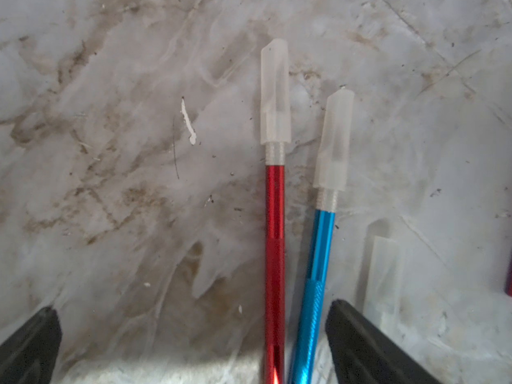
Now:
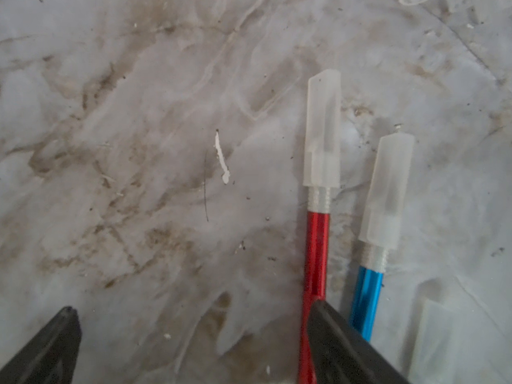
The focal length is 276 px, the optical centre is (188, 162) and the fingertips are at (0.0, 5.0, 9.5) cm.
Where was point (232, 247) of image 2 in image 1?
[202, 201]
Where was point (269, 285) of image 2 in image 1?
[237, 233]
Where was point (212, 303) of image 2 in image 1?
[187, 252]
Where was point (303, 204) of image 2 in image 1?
[263, 159]
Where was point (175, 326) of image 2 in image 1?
[154, 275]
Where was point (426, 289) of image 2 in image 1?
[375, 228]
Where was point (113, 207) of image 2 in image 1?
[92, 171]
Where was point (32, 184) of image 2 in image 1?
[14, 153]
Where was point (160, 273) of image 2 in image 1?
[138, 228]
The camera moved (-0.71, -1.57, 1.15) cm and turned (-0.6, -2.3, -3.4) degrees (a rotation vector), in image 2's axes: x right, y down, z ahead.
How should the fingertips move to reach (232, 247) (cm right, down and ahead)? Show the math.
Same point in image 1: (202, 201)
Lens distortion: small
Without the rotation = (202, 201) rotated by (0.6, 2.3, 3.4) degrees = (211, 199)
Disparity in y = 199 - 247 = -48 px
Pixels from centre = 199 - 162 = 37 px
Depth = (focal length * move down - pixels from centre * move ahead) / disparity = (276 * (-1.57) - 37 * 1.15) / (-48) = (-433.32 - 42.55) / (-48) = -475.87 / (-48) = 9.9 cm
Right of the camera ≈ 1.6 cm
Down from the camera ≈ 2.8 cm
From the fingertips = (right, down, depth) - fingertips = (1.6, 2.8, 9.9) - (0.0, 5.0, 9.5) = (1.6, -2.2, 0.4) cm
Between the fingers? maybe
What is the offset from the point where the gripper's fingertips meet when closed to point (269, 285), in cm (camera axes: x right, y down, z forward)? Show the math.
Same point in image 1: (237, 233)
Lens distortion: small
Without the rotation = (237, 233) rotated by (0.6, 2.3, 3.4) degrees = (244, 234)
Disparity in y = 234 - 285 = -51 px
Pixels from centre = 234 - 162 = 72 px
Depth = (focal length * move down - pixels from centre * move ahead) / disparity = (276 * (-1.57) - 72 * 1.15) / (-51) = (-433.32 - 82.8) / (-51) = -516.12 / (-51) = 10.1 cm
Right of the camera ≈ 3.0 cm
Down from the camera ≈ 4.2 cm
From the fingertips = (right, down, depth) - fingertips = (3.0, 4.2, 10.1) - (0.0, 5.0, 9.5) = (3.0, -0.8, 0.6) cm
Between the fingers? maybe
